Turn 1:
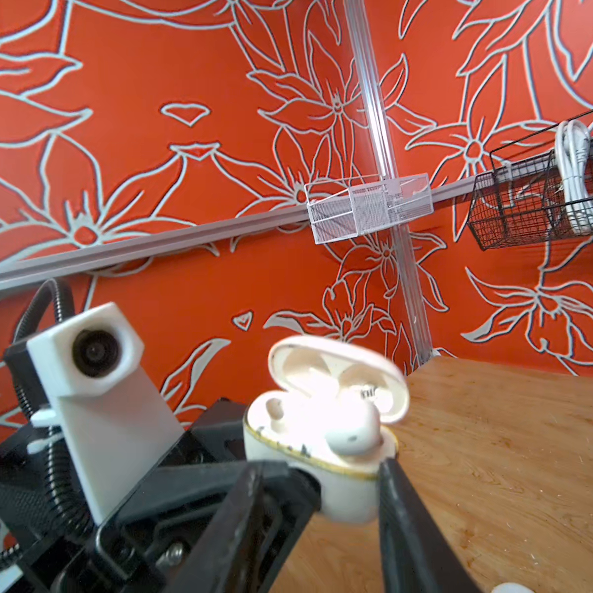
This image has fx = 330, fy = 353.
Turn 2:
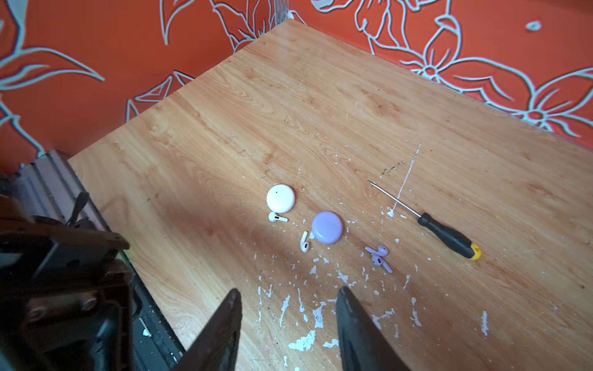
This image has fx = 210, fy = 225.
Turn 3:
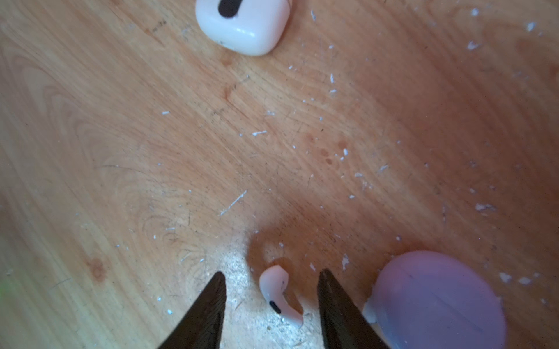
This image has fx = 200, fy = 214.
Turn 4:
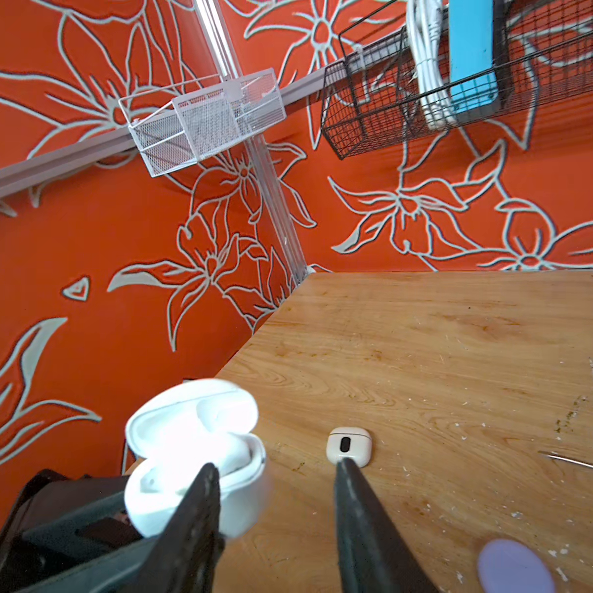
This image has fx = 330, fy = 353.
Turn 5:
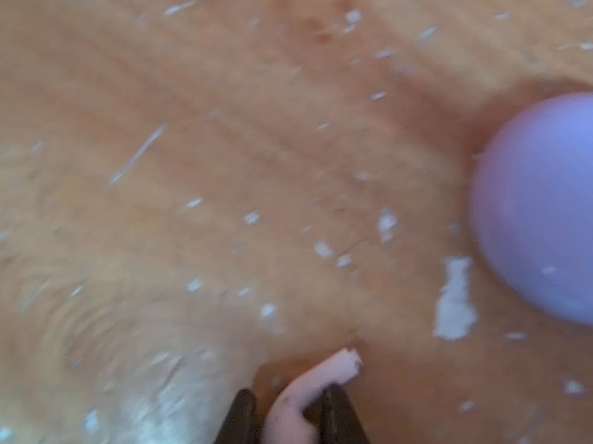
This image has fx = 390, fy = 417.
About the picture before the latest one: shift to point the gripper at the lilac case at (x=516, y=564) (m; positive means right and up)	(+0.19, -0.21)
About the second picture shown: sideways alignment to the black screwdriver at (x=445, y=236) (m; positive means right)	+0.24
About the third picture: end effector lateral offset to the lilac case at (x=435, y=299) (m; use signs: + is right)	+0.07
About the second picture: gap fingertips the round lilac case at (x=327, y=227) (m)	0.25
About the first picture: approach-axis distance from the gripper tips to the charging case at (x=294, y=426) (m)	0.02
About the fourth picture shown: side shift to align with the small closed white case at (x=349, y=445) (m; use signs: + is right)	+0.09
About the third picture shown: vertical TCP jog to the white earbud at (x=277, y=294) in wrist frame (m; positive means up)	-0.02
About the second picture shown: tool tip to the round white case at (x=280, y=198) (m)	0.27
